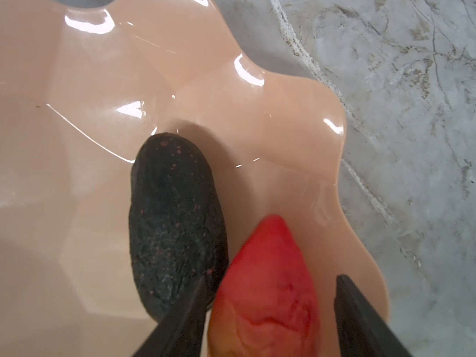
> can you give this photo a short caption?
gripper reaching into a wavy-edged dish
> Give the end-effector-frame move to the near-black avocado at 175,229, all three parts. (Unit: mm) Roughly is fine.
That's 43 millimetres left, 7 millimetres up and 22 millimetres forward.
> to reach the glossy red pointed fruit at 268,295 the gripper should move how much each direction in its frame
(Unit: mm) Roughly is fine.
Roughly 0 millimetres right, 4 millimetres down and 1 millimetre back.
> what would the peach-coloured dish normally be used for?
it's normally used for holding or serving food such as fruit.
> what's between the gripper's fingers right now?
a shiny red object with a pointed top and a yellowish patch is between the dark fingertips.
